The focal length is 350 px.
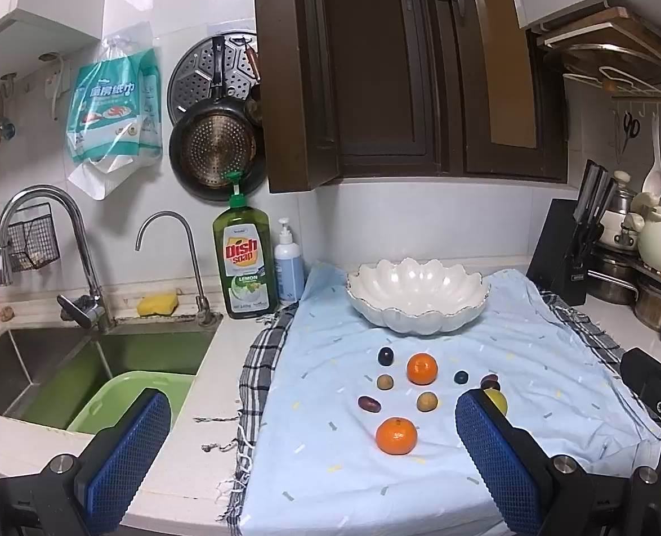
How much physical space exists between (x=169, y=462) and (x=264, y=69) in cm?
51.6

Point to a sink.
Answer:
[53,366]

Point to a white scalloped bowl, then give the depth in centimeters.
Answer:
(419,298), 72.1 centimeters

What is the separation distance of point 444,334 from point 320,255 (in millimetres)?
336

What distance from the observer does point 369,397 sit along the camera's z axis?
426 millimetres

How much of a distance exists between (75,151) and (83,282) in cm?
36.8

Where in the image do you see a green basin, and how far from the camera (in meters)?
[120,400], 0.646 meters

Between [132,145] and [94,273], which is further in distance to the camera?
[94,273]

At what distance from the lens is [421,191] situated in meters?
0.751

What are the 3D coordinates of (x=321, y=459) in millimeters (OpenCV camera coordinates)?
(-8, 210, 340)

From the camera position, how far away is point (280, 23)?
0.384m

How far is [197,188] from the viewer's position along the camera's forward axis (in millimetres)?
693

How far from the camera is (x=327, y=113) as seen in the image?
657mm

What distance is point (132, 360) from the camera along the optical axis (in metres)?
0.705

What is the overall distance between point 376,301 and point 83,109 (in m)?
0.786

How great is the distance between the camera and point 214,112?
62.4 cm

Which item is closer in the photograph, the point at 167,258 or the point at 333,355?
the point at 333,355

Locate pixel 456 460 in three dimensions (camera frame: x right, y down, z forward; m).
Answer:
(0.142, 0.207, 0.318)

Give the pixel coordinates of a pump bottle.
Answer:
(289, 265)

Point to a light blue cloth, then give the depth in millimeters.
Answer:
(374, 484), 302 millimeters

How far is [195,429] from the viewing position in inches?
15.29

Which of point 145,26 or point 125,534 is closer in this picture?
point 125,534
